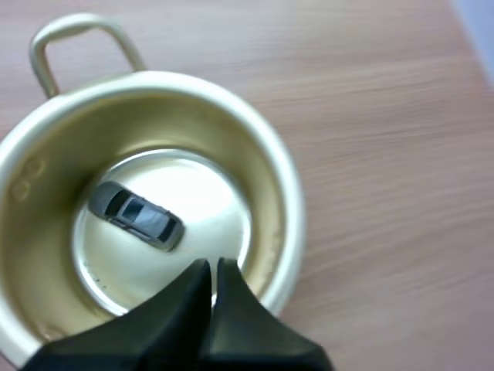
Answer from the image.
Question: Using pixel coordinates with the origin at the top-left corner, does the curved gold handle @ (72, 25) have a larger x value than the small dark car @ (151, 223)?
Answer: No.

Question: If the photo were rotated 180 degrees, would the small dark car @ (151, 223) be to the left or right of the curved gold handle @ (72, 25)?
Answer: Left.

Question: Which of the curved gold handle @ (72, 25) or the small dark car @ (151, 223) leaves more empty space between itself and the bottom of the image?
Answer: The curved gold handle.

